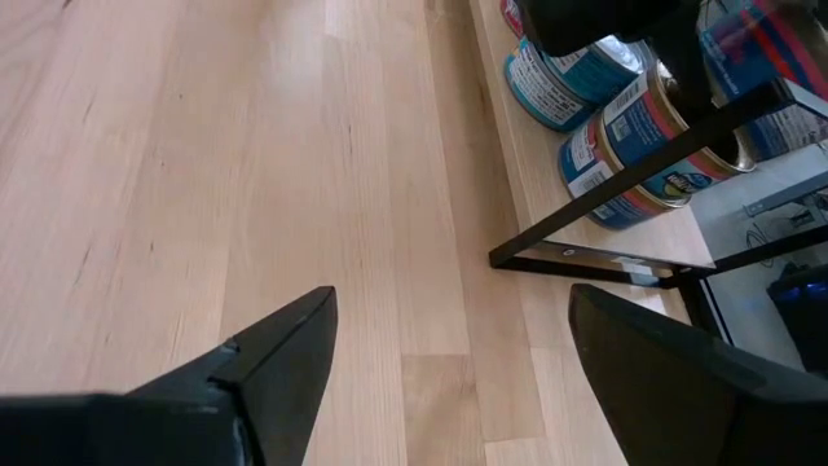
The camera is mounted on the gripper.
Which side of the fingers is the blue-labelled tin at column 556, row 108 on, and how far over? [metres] 0.090 metres right
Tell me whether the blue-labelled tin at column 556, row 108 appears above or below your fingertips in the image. Above
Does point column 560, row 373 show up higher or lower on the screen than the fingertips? Lower
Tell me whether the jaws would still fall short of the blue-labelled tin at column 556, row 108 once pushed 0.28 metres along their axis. No
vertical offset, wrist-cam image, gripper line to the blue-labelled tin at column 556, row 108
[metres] 0.034 metres up
